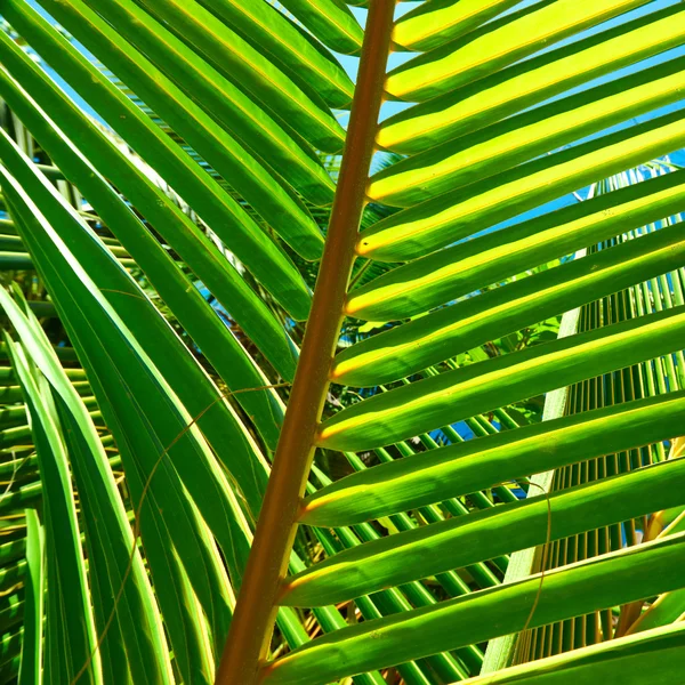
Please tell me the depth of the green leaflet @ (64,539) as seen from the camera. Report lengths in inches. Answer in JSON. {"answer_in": 37.2}
